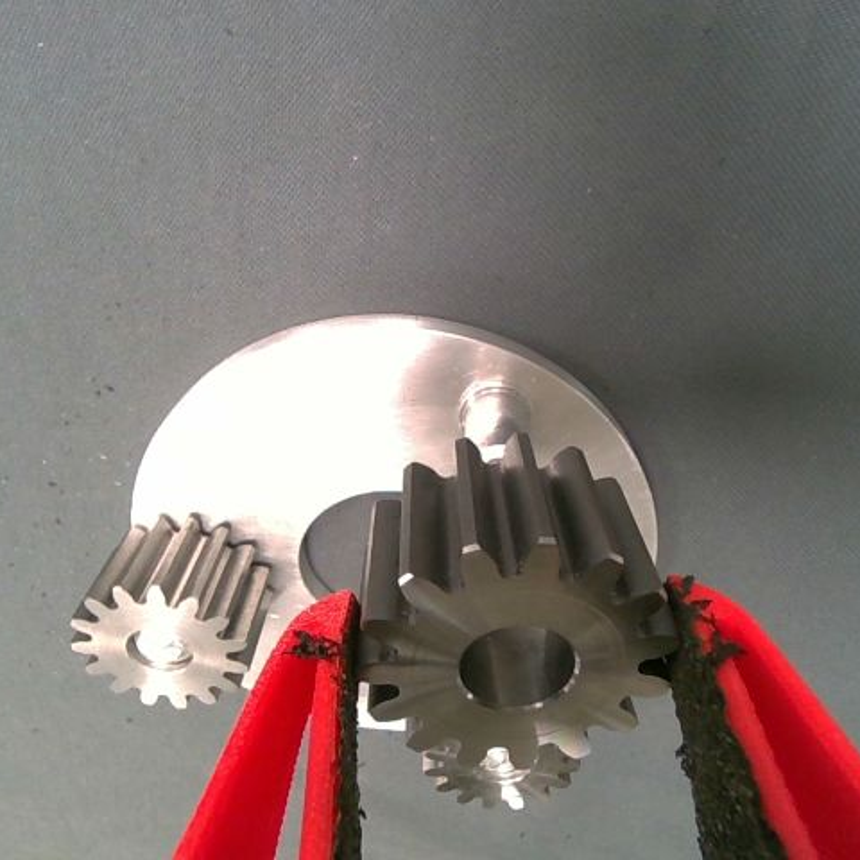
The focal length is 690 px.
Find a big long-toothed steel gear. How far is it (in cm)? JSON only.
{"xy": [513, 613], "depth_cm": 8.3}
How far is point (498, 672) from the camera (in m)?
0.09
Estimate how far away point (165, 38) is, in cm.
12.5
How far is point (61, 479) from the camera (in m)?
0.17
